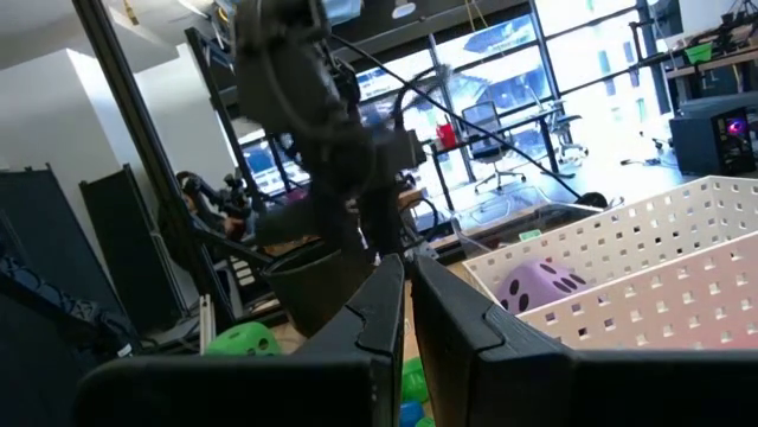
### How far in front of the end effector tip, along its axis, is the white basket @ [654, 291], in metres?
The white basket @ [654, 291]: 0.141 m.

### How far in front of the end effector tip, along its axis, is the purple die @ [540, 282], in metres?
The purple die @ [540, 282]: 0.207 m.

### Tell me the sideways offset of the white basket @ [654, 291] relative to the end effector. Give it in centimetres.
18.6 cm to the right, roughly.

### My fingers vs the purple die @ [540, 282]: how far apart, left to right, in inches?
It's 5.3 in to the right.

